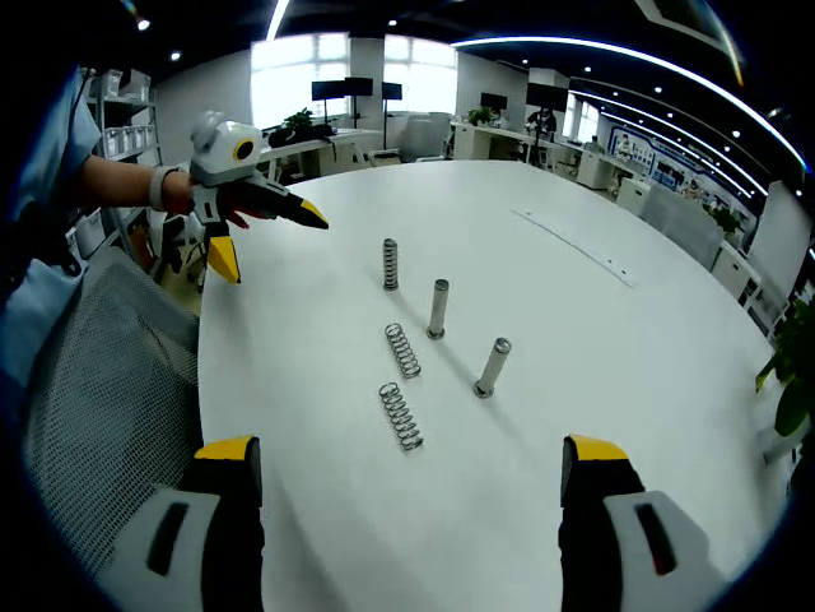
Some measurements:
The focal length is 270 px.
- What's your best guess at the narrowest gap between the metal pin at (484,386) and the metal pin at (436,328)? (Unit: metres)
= 0.060
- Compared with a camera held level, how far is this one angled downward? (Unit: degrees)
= 42
